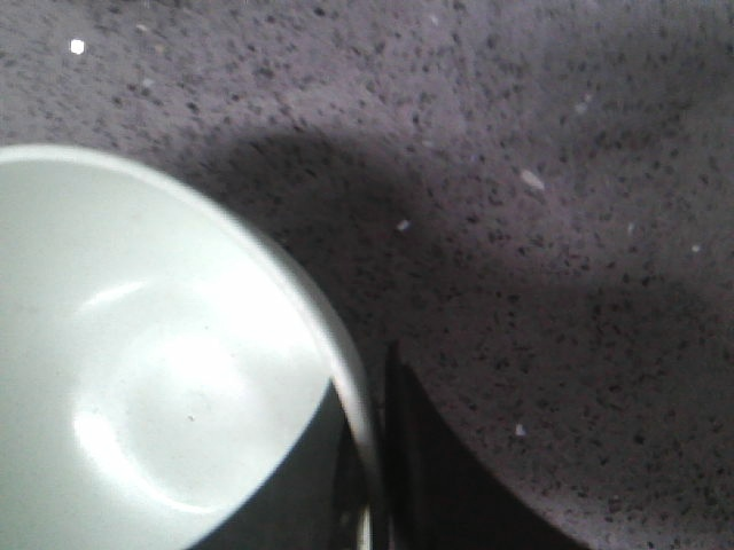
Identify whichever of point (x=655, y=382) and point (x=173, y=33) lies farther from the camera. Point (x=173, y=33).
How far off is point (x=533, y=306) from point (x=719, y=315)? Approx. 4.6 cm.
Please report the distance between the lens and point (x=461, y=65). Approx. 16.1 cm.
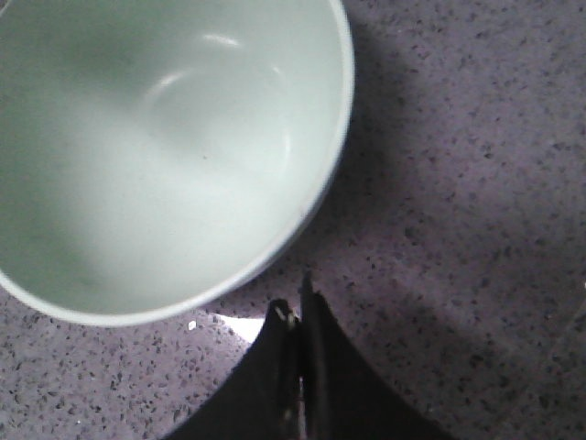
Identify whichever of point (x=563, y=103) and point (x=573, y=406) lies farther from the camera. Point (x=563, y=103).
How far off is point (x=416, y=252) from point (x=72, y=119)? Approx. 13.9 cm.
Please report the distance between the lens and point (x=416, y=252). Approx. 16.1 cm.
